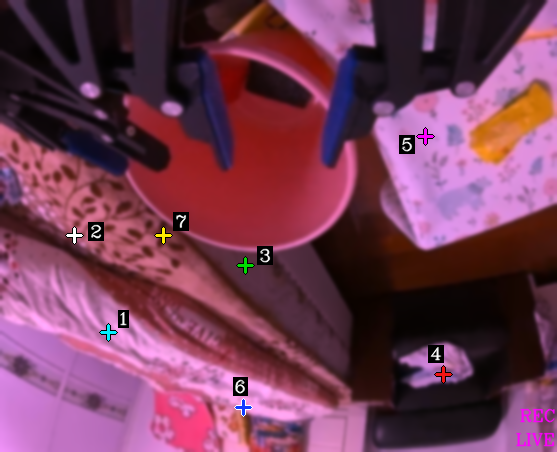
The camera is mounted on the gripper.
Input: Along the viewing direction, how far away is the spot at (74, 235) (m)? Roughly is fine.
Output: 0.40 m
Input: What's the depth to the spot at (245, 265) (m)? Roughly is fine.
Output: 0.59 m
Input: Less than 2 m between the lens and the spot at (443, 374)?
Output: yes
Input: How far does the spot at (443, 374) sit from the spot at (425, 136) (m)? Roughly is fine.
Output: 1.29 m
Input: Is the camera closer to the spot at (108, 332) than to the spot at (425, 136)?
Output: no
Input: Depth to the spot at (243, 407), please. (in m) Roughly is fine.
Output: 1.36 m
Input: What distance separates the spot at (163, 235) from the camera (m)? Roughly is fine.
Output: 0.41 m
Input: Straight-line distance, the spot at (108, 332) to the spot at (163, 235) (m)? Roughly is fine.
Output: 0.25 m
